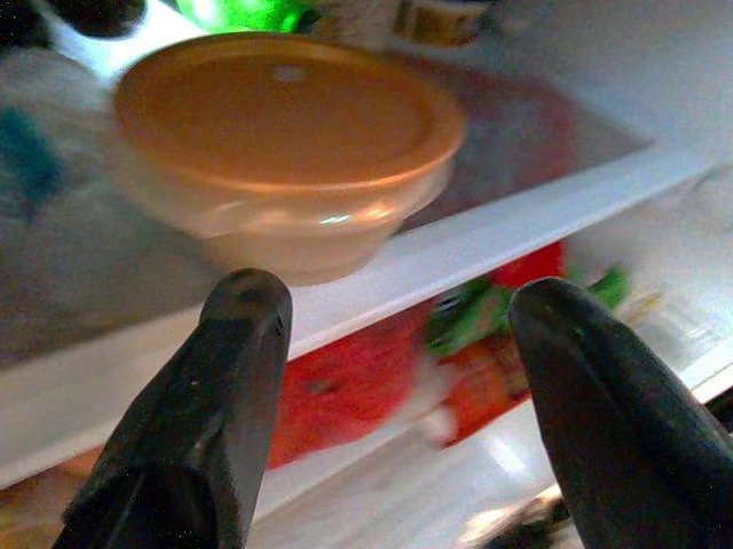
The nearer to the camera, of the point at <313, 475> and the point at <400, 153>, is the point at <400, 153>.
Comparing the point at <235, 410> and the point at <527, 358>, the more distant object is the point at <527, 358>.
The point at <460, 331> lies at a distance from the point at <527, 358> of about 9.3 inches.
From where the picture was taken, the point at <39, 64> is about 7.4 inches away.
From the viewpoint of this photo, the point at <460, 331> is 13.0 inches away.
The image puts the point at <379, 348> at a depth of 12.1 inches.
